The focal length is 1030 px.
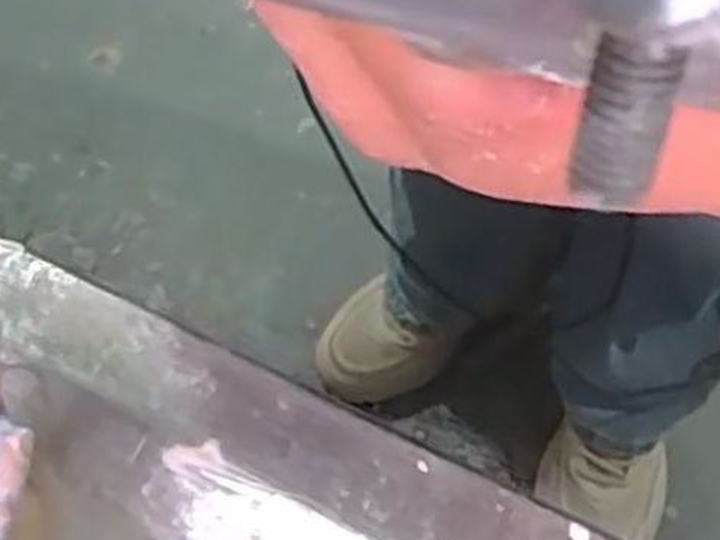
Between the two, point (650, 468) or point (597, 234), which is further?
point (650, 468)

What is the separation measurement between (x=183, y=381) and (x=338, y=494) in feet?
0.117

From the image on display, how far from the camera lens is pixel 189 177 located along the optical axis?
1108 millimetres

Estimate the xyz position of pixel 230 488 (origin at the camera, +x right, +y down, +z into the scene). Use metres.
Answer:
(-0.023, 0.038, 0.186)

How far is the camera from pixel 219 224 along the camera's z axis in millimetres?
1090

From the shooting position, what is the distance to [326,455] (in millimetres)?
187

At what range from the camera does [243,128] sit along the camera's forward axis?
1.126 meters

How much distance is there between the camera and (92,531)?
188 millimetres

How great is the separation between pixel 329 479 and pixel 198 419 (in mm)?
26

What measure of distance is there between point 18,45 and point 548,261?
2.267 ft

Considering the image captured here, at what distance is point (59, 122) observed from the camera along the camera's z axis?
3.769 ft

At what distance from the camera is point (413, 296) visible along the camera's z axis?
95.1 cm

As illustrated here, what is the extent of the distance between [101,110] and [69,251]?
177mm

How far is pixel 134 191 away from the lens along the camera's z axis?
1098 mm

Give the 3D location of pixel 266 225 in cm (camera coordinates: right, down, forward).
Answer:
(-9.9, -4.9, 108.1)

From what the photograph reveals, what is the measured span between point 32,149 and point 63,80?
101mm

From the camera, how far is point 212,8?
118.9cm

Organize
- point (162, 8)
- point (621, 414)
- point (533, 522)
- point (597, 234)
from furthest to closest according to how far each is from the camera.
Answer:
point (162, 8), point (621, 414), point (597, 234), point (533, 522)

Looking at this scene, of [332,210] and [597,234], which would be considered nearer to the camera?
[597,234]

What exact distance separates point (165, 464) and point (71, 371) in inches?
1.04

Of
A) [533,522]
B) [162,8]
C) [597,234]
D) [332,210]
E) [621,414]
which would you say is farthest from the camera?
[162,8]

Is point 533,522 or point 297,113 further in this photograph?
point 297,113

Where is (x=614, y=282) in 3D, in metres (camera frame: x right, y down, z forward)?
(0.178, 0.007, 0.722)
